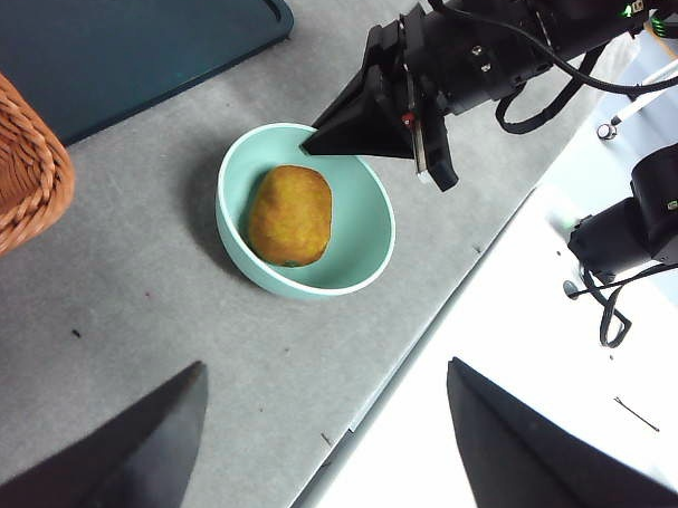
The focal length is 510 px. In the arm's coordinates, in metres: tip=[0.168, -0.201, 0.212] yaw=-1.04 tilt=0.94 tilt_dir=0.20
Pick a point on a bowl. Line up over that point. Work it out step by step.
Bowl: pixel (354, 246)
Going straight down, the gripper lands at: (191, 468)
Error right in the image ≈ 0.087 m
Error up in the image ≈ 0.140 m
Image right, in the arm's axes = (cos(yaw), sin(yaw)) = (cos(-1.04), sin(-1.04)) = (0.506, -0.862)
Image up, in the arm's axes = (-sin(yaw), cos(yaw)) = (0.862, 0.506)
Move = error right × image right + error up × image up = 0.087 × (0.506, -0.862) + 0.140 × (0.862, 0.506) = (0.165, -0.004) m
Goal = tip + move = (0.168, -0.201) + (0.165, -0.004) = (0.333, -0.205) m
Distance to move = √(0.165² + (-0.004)²) = 0.165 m
Already lined up (within 0.02 m)? 0.165 ≥ 0.02, so no
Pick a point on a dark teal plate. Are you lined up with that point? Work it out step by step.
Dark teal plate: pixel (132, 40)
Going straight down, the gripper lands at: (191, 468)
Error right in the image ≈ -0.081 m
Error up in the image ≈ 0.277 m
Image right, in the arm's axes = (cos(yaw), sin(yaw)) = (cos(-1.04), sin(-1.04)) = (0.506, -0.862)
Image up, in the arm's axes = (-sin(yaw), cos(yaw)) = (0.862, 0.506)
Move = error right × image right + error up × image up = -0.081 × (0.506, -0.862) + 0.277 × (0.862, 0.506) = (0.198, 0.210) m
Goal = tip + move = (0.168, -0.201) + (0.198, 0.210) = (0.366, 0.009) m
Distance to move = √(0.198² + 0.210²) = 0.289 m
Lined up (within 0.02 m)? 0.289 ≥ 0.02, so no
